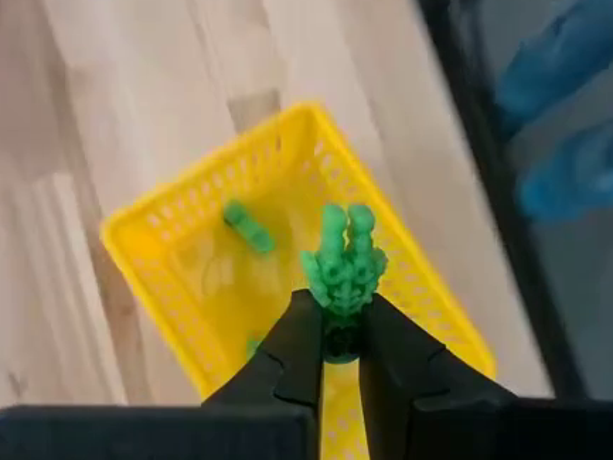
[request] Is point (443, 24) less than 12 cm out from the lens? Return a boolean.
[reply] false
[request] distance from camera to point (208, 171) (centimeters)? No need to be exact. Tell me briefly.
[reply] Point (208, 171) lies at roughly 22 cm from the camera.
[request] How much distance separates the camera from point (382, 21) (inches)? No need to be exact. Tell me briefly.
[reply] Point (382, 21) lies at roughly 12 in from the camera.
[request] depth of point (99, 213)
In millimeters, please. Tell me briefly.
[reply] The estimated depth of point (99, 213) from the camera is 253 mm.
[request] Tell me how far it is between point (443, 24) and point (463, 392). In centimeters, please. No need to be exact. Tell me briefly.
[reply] distance from point (443, 24) to point (463, 392) is roughly 29 cm
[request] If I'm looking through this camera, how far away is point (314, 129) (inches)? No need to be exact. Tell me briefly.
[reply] The distance from the camera to point (314, 129) is 9 in.
